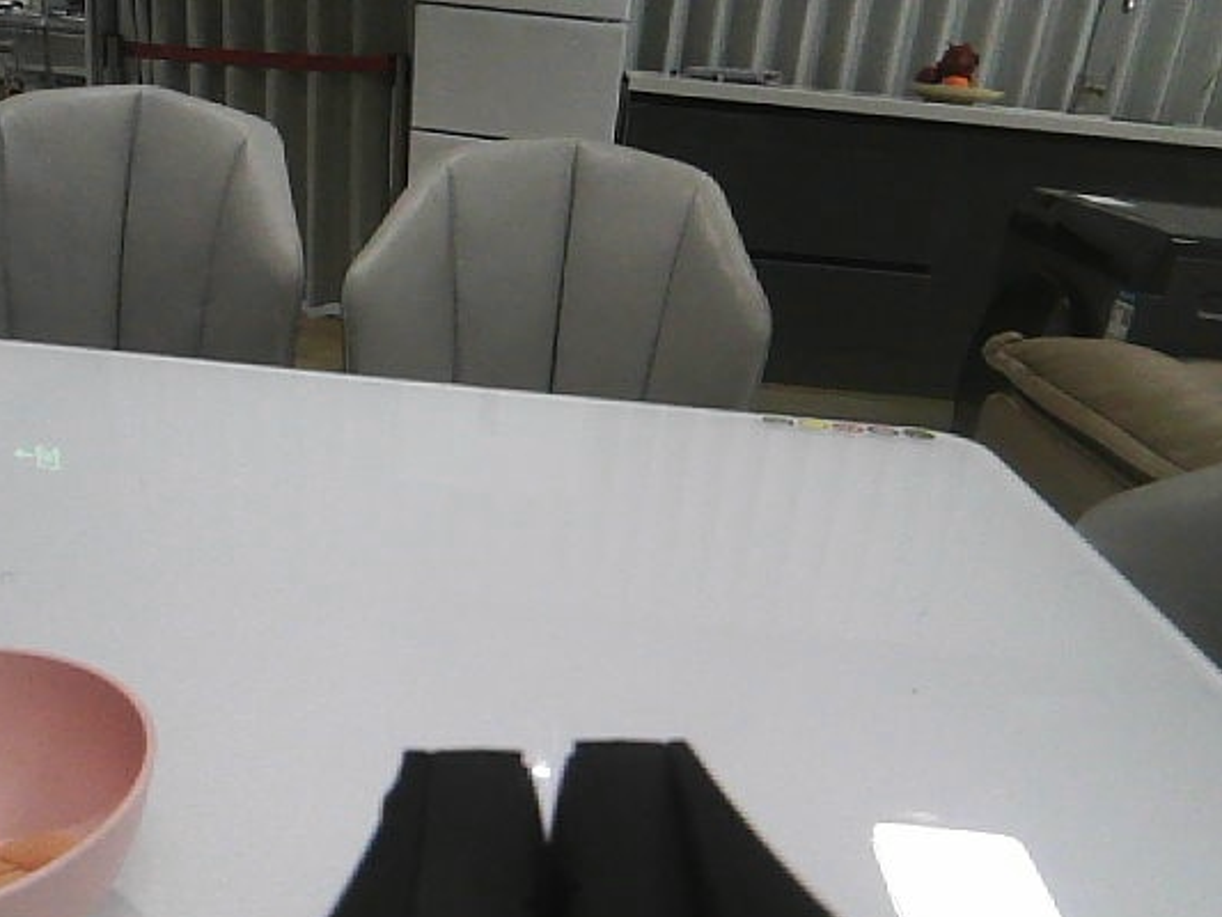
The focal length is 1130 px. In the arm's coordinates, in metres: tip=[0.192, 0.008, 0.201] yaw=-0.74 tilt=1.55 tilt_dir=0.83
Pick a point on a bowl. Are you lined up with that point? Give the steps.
Bowl: at (30, 741)
Where the gripper would land if it went straight down: (550, 831)
Gap right in the picture ~ -0.164 m
Gap up in the picture ~ 0.230 m
Picture right, in the arm's axes = (cos(yaw), sin(yaw)) = (cos(-0.74), sin(-0.74)) = (0.738, -0.674)
Picture up, in the arm's axes = (-sin(yaw), cos(yaw)) = (0.674, 0.738)
Move = gap right * picture right + gap up * picture up = -0.164 * (0.738, -0.674) + 0.230 * (0.674, 0.738) = (0.034, 0.280) m
Goal = tip + move = (0.192, 0.008) + (0.034, 0.280) = (0.226, 0.288) m
Distance to move = sqrt(0.034**2 + 0.280**2) = 0.282 m
Lined up (within 0.02 m)? 0.282 >= 0.02, so no
